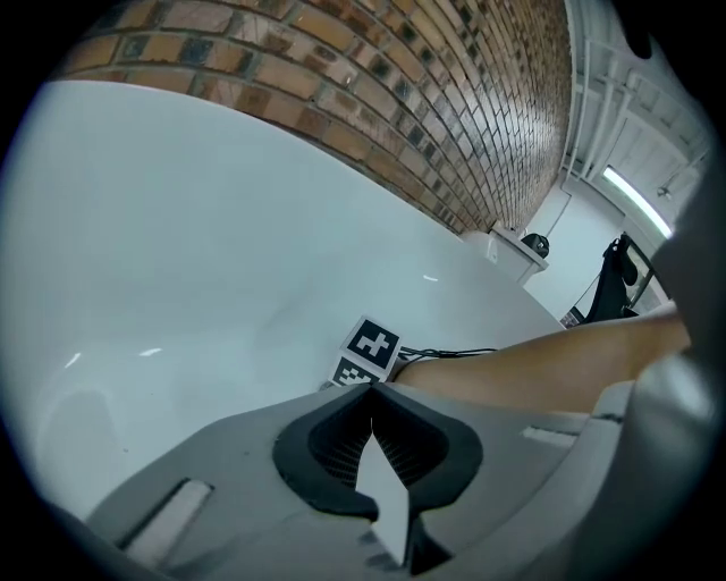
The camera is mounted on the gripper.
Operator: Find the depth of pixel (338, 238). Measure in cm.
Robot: Maybe 36.0 centimeters.
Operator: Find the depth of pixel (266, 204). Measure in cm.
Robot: Maybe 24.4 centimeters.
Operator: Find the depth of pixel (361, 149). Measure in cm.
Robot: Maybe 31.8 centimeters.
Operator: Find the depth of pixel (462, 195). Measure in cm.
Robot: Maybe 63.3 centimeters.
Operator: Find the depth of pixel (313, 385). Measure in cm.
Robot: Maybe 37.8 centimeters.
